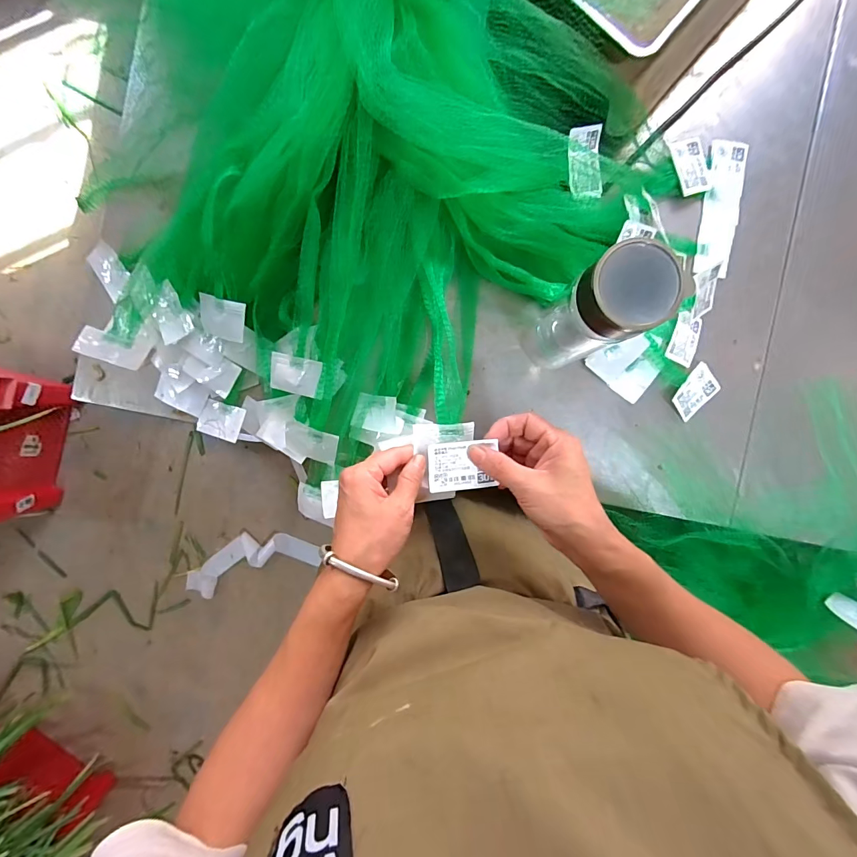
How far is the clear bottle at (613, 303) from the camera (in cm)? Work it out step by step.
Opposite edges: (524, 341), (683, 274)
True size ≈ 16.3 cm
Apparent size = √((683 − 524)² + (341 − 274)²) = 173 px
Focal length ≈ 400 px
Depth = focal length × true size / apparent size = 400 × 16.3 / 173 = 37.7 cm
